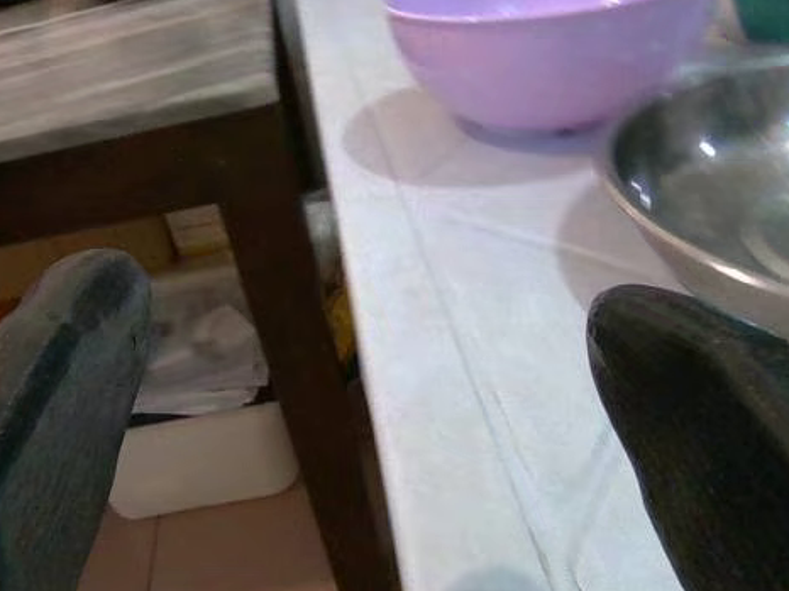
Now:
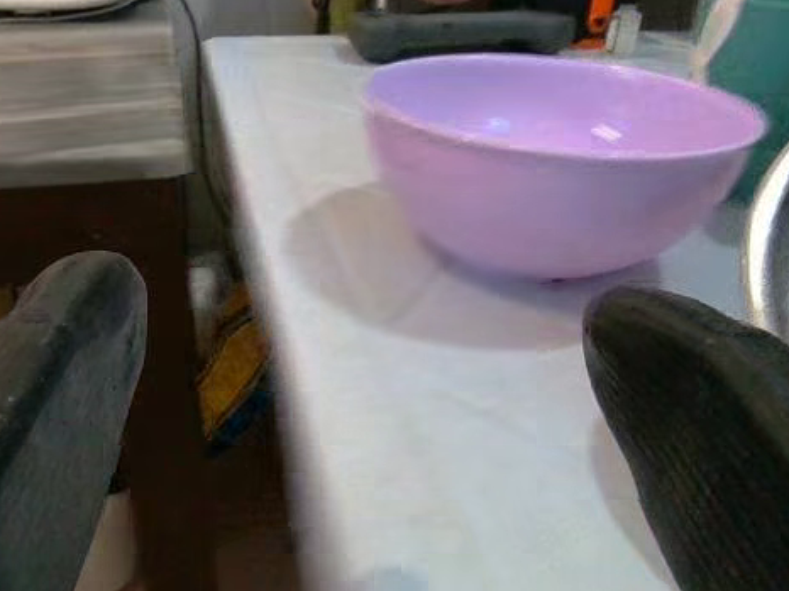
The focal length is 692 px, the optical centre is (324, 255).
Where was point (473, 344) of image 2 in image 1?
[485, 187]
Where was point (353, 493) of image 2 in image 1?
[374, 288]
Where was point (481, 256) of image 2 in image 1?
[494, 118]
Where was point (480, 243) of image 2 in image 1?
[488, 106]
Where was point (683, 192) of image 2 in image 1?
[642, 32]
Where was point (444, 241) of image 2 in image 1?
[465, 111]
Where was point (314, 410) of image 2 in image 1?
[354, 244]
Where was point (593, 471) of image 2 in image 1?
[558, 257]
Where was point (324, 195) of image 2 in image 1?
[382, 96]
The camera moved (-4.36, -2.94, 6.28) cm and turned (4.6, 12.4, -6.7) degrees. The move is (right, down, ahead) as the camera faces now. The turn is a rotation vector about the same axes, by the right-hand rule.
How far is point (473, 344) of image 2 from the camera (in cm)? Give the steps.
Same point in image 1: (485, 187)
Lens distortion: small
Corrected for the turn = (485, 187) rotated by (-4.6, -12.4, 6.7) degrees = (336, 254)
Parallax in x = 336 - 473 = -137 px
Pixels from centre = 336 - 324 = 12 px
Depth = (focal length × move right - pixels from centre × move ahead) / parallax = (692 × (-4.36) - 12 × 6.28) / (-137) = (-3017.12 - 75.36) / (-137) = -3092.48 / (-137) = 22.6 cm
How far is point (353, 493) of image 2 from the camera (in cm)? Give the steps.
Same point in image 1: (374, 288)
Lens distortion: small
Corrected for the turn = (374, 288) rotated by (-4.6, -12.4, 6.7) degrees = (216, 341)
Parallax in y = 341 - 493 = -152 px
Pixels from centre = 341 - 255 = 86 px
Depth = (focal length × move down - pixels from centre × move ahead) / parallax = (692 × (-2.94) - 86 × 6.28) / (-152) = (-2034.48 - 540.08) / (-152) = -2574.56 / (-152) = 16.9 cm
